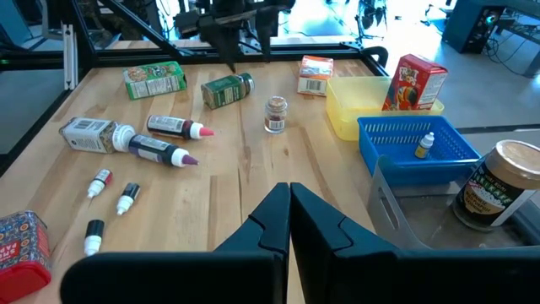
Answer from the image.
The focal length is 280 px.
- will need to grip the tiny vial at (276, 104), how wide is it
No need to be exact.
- I'd put it at 4 centimetres.
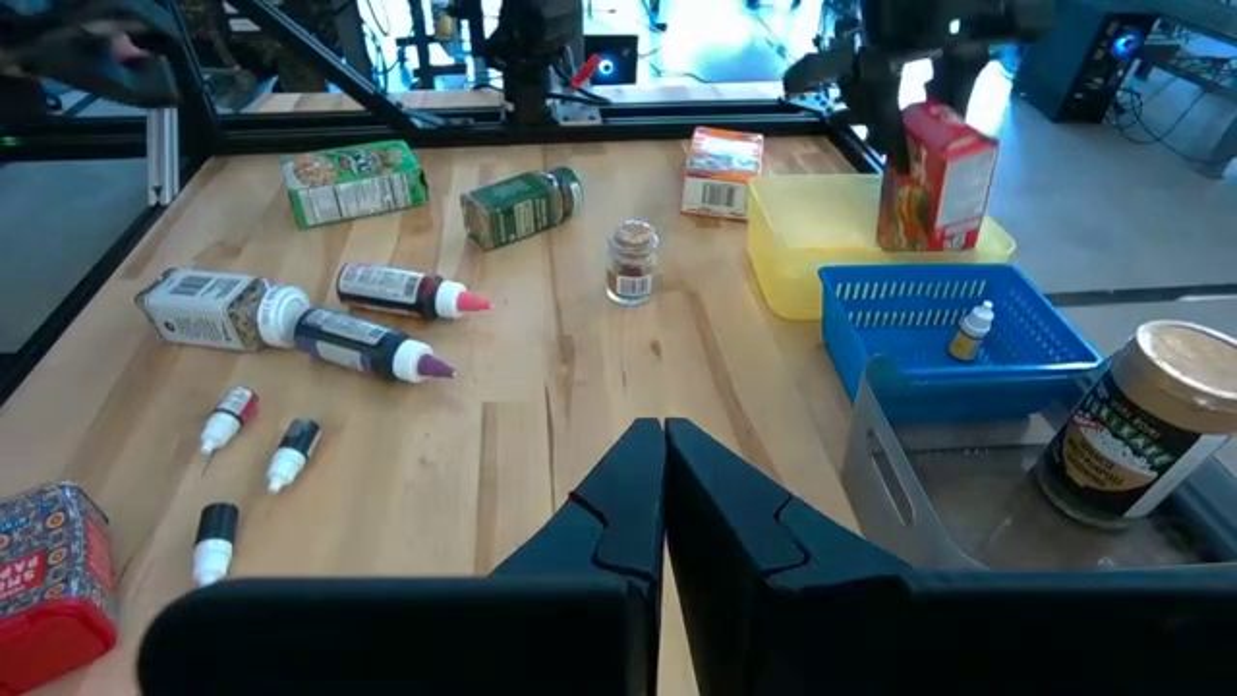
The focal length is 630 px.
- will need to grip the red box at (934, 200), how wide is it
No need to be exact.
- I'd put it at 8 centimetres.
